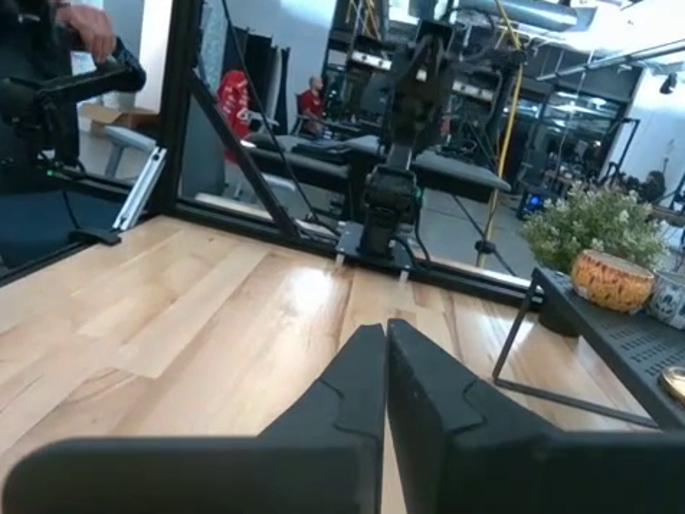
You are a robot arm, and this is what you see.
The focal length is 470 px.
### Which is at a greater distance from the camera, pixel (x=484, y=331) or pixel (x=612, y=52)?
Pixel (x=612, y=52)

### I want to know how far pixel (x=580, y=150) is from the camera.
4822 millimetres

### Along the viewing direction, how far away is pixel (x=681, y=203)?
4523 millimetres

